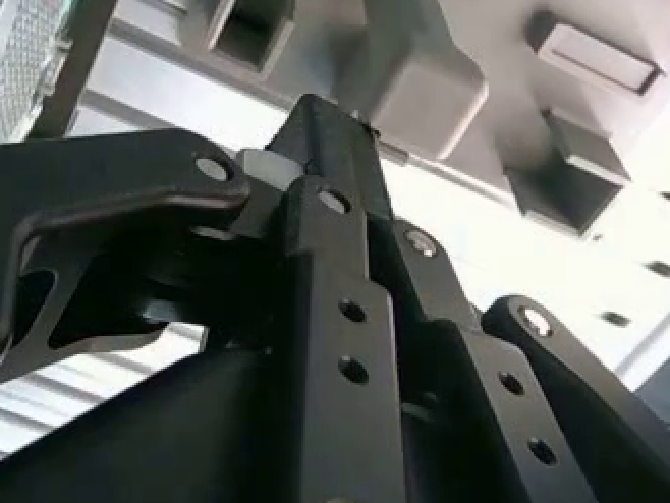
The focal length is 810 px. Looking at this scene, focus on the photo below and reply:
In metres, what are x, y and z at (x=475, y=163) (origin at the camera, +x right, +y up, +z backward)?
(0.068, 0.043, -0.397)

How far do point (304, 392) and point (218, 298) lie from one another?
0.039 meters

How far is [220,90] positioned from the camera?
1.233 feet

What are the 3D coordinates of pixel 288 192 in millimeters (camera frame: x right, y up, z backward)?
(-7, 9, -126)

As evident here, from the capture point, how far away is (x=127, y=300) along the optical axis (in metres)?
0.110

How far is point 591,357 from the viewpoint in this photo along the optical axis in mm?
123

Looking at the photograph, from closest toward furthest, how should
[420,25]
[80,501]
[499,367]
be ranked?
[80,501]
[499,367]
[420,25]

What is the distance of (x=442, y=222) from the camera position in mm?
425

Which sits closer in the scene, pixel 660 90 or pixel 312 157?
pixel 312 157

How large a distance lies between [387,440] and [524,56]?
1.023ft

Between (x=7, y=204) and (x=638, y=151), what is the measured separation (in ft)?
1.213

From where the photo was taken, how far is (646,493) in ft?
0.345

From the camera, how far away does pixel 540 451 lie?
0.093 metres

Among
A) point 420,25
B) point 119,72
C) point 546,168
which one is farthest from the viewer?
point 546,168

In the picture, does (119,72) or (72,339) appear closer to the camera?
(72,339)

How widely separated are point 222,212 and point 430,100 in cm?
12.5

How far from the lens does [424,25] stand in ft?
0.784

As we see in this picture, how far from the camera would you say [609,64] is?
1.174 ft

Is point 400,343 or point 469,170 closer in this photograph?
point 400,343

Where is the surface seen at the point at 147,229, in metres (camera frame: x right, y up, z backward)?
(-0.025, 0.003, -0.107)

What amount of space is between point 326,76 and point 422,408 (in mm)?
282

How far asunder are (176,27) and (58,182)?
0.920 feet

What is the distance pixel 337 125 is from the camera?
16.1 cm
